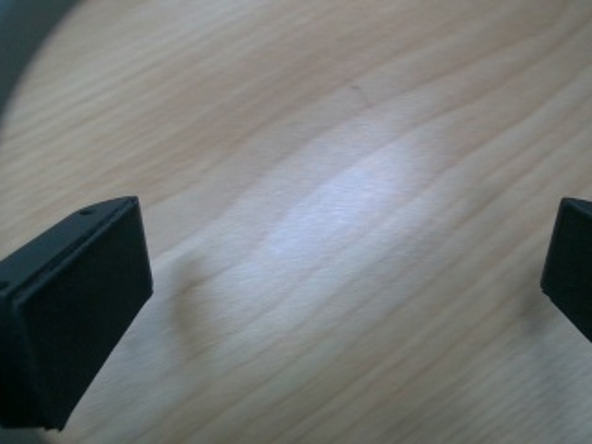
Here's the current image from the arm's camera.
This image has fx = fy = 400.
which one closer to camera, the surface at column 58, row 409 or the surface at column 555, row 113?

The surface at column 58, row 409.

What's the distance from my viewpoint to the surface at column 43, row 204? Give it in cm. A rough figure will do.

12 cm.

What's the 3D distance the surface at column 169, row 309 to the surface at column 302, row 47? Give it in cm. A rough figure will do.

9 cm.

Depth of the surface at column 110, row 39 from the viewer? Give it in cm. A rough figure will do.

14 cm.

